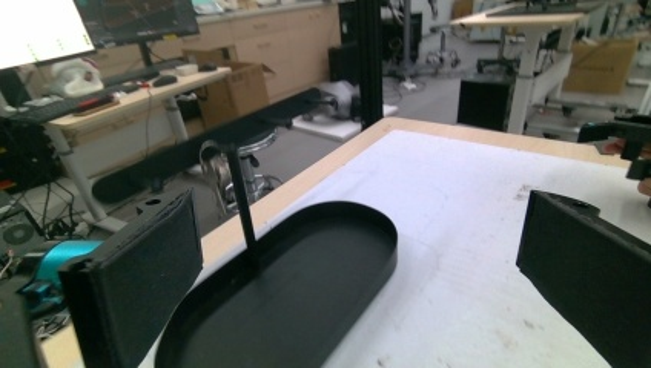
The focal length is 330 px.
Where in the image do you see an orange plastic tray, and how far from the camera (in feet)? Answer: not visible
